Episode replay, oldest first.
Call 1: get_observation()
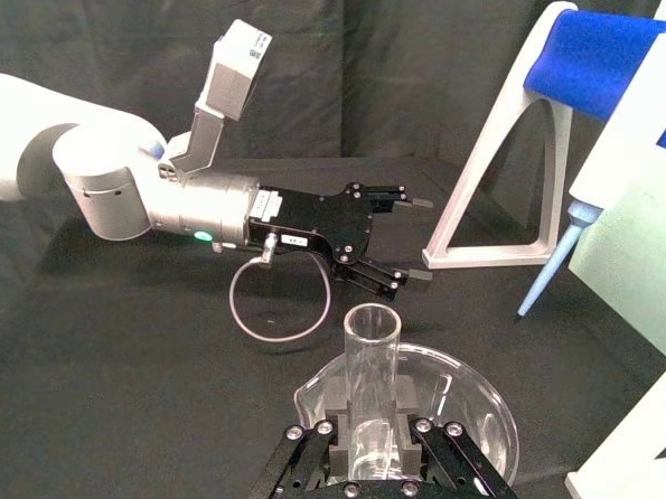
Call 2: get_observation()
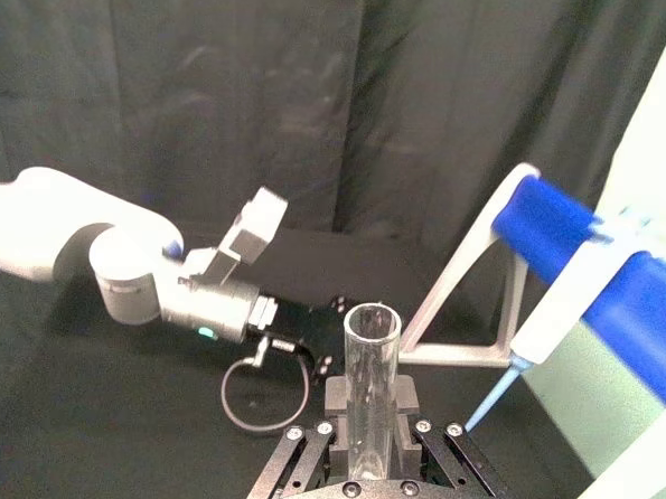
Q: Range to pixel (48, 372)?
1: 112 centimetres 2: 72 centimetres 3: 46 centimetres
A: 3: 46 centimetres
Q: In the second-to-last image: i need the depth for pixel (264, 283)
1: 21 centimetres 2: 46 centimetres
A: 2: 46 centimetres
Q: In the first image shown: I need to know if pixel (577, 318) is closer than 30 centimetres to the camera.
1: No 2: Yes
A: 1: No
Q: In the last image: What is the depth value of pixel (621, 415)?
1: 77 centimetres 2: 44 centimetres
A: 1: 77 centimetres
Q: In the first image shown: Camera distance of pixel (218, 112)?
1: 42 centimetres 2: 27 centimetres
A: 2: 27 centimetres
